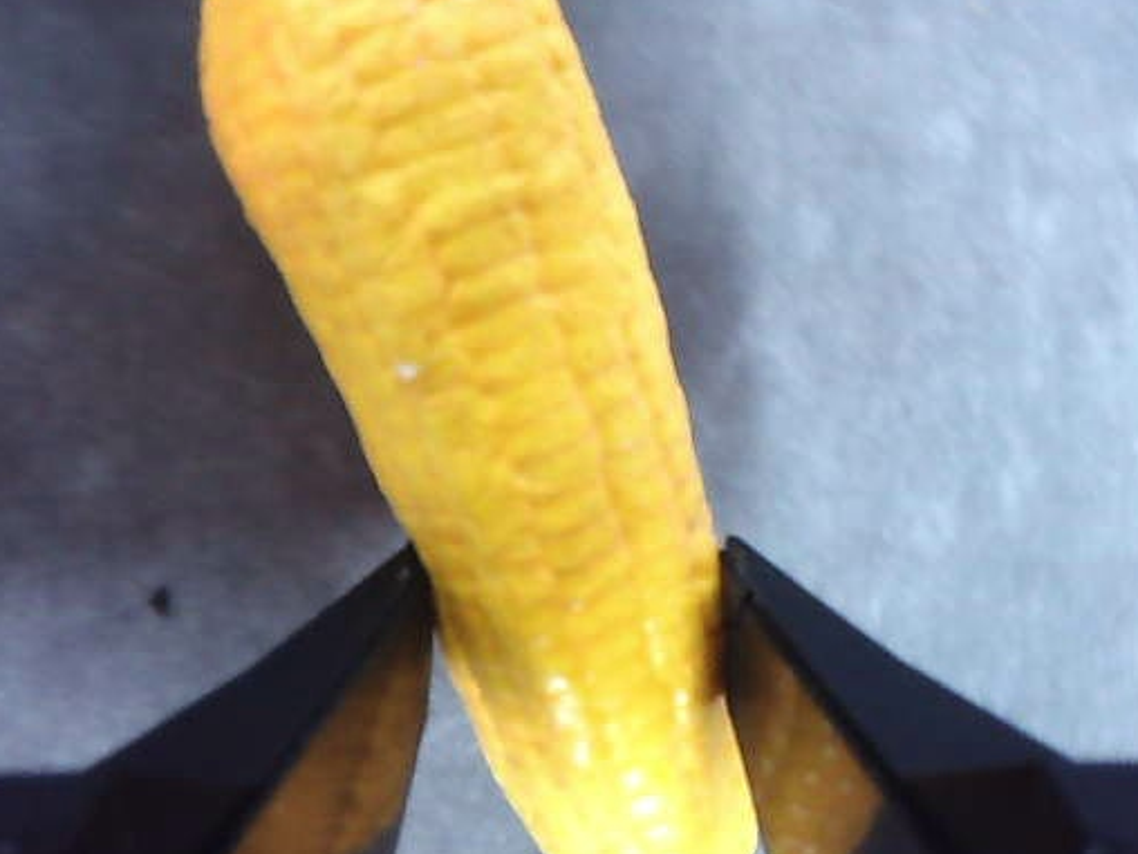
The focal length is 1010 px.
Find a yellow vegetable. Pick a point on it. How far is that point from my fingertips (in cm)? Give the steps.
Where the fingertips would meet: at (576, 572), depth: about 13.3 cm
Yellow vegetable: at (473, 276), depth: about 10.6 cm
Ahead = object depth - fingertip depth = 10.6 - 13.3 = -2.7 cm
Right of the fingertips: about -1.1 cm
Down from the fingertips: about -3.6 cm
Straight-line distance = sqrt(ahead^2 + right^2 + down^2) = sqrt((-2.7)^2 + (-1.1)^2 + (-3.6)^2) = 4.6 cm
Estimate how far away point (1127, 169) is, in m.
0.21
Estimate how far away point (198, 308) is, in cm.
14.2
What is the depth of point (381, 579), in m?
0.12
